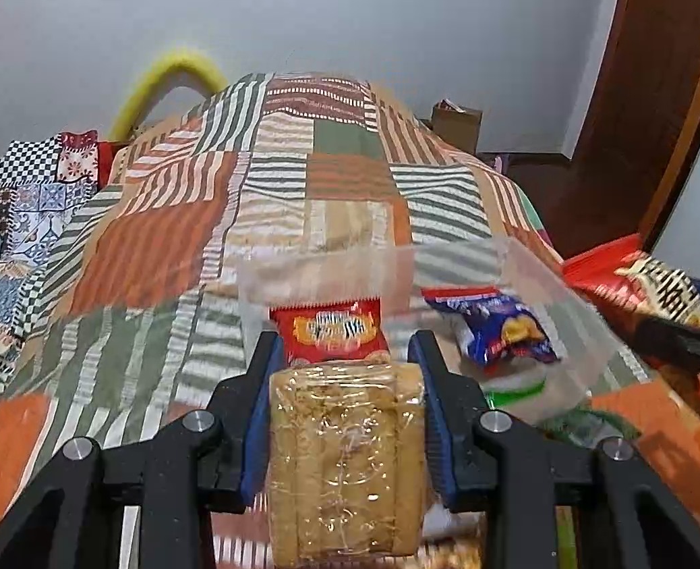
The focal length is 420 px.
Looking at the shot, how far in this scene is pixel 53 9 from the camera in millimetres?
911

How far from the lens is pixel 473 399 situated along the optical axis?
0.092 metres

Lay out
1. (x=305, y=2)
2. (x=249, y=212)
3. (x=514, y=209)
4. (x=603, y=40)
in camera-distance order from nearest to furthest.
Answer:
(x=249, y=212)
(x=514, y=209)
(x=305, y=2)
(x=603, y=40)

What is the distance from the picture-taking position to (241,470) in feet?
0.241

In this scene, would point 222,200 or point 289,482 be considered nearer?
point 289,482

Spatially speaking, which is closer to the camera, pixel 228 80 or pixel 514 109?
pixel 228 80

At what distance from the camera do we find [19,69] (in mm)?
989

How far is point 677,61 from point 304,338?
2.153 metres

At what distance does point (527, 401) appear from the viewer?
20.7cm

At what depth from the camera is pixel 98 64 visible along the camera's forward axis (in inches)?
44.20

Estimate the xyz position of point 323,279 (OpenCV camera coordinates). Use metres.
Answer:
(-0.024, -0.004, 0.381)

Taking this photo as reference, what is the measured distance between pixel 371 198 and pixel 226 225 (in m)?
0.176

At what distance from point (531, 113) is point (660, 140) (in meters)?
0.734

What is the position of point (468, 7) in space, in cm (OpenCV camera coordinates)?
(51.6, -117.2, 143.6)

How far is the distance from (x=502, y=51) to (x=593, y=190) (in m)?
0.956

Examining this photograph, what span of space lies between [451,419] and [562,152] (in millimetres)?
2606

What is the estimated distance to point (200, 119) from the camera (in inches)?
24.44

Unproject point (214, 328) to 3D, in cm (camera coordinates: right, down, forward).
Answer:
(-11.4, 3.9, 33.9)

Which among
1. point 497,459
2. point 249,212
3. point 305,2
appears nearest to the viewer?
point 497,459

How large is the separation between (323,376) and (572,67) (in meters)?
2.428

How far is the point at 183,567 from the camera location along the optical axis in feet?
0.156

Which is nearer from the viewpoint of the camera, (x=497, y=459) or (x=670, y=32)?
(x=497, y=459)

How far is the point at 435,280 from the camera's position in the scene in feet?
1.374
